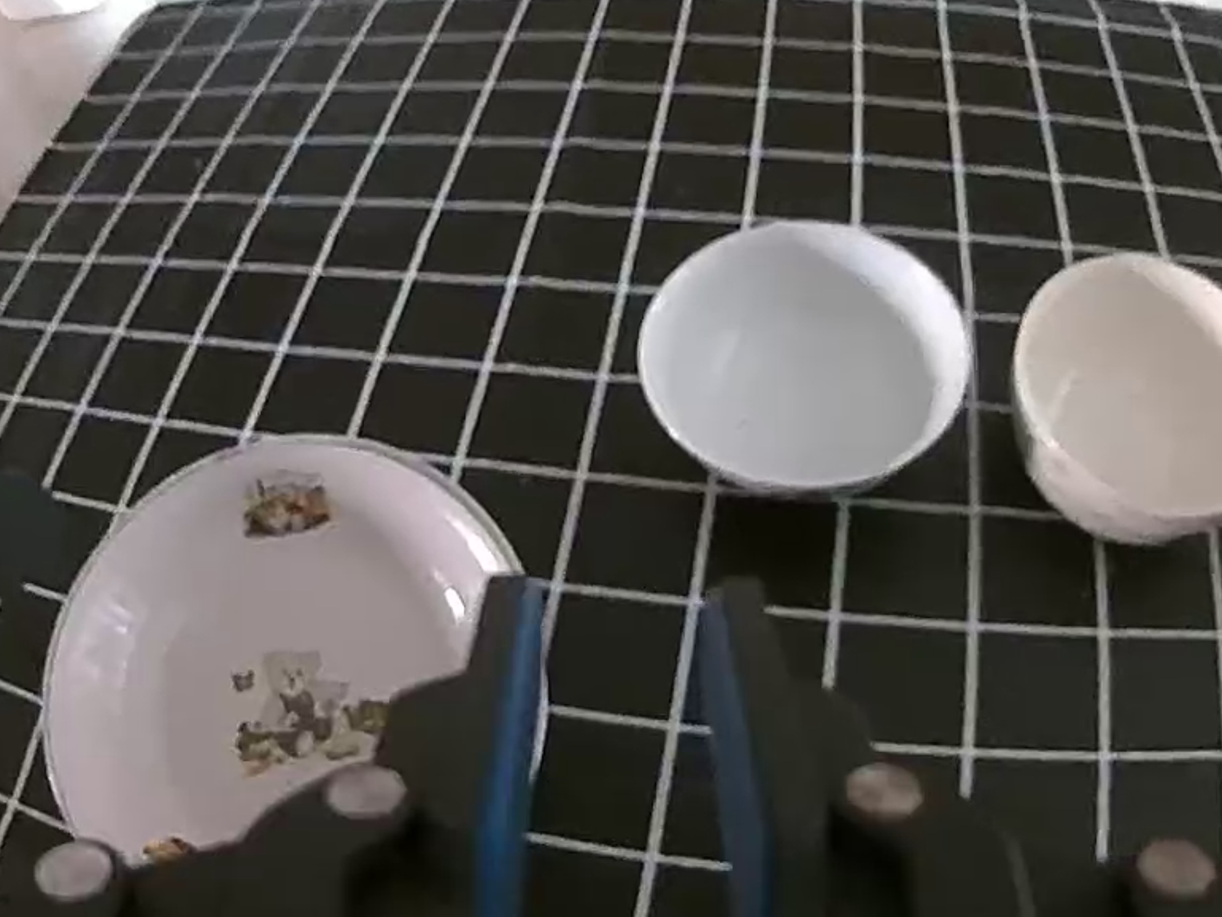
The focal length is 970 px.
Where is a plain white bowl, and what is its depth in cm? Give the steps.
Location: (808, 356)
Edge pixels: (638, 357), (970, 357)
Apparent size = 970 - 638 = 332 px
Physical size: about 11.8 cm
Depth = focal length * physical size / apparent size = 970 * 11.8 / 332 = 34.5 cm
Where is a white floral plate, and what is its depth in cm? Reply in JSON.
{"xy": [251, 614], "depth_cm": 32.5}
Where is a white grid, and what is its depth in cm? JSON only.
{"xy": [966, 54], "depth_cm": 50.4}
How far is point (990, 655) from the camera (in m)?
0.314
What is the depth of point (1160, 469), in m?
0.331
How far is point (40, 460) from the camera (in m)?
0.406
